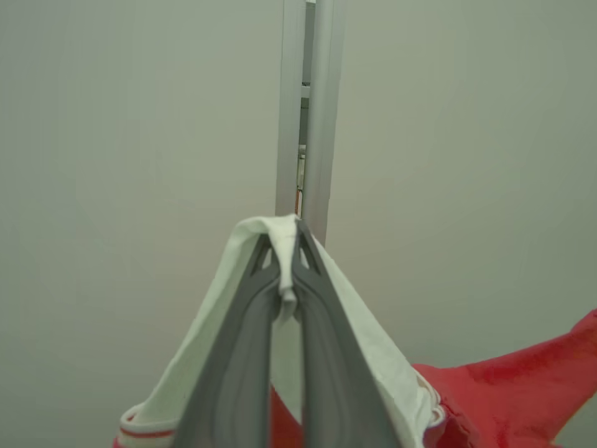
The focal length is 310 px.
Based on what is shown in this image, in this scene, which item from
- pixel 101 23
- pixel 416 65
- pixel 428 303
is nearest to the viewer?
pixel 101 23

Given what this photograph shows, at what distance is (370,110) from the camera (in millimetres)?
445

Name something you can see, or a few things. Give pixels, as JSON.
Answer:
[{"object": "white striped-cuff sleeve", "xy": [379, 358]}]

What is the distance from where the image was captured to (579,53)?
0.518 meters

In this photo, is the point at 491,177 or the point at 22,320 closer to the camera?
the point at 22,320

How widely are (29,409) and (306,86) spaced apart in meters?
0.537

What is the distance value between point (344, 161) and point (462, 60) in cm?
27.0

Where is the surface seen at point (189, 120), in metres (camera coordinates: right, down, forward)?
(-0.130, -0.125, 0.349)

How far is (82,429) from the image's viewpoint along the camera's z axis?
36.3 cm

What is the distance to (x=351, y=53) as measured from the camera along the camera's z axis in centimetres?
41.7

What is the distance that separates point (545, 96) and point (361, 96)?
37.1cm

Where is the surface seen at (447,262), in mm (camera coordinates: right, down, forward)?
(269, 68, 566)

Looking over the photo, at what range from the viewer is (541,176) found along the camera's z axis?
23.49 inches

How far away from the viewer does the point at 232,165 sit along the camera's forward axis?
1.249 feet

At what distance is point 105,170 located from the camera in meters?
0.323

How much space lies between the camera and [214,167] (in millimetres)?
372

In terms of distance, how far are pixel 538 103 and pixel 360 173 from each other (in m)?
0.377

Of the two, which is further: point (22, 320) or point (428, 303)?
point (428, 303)
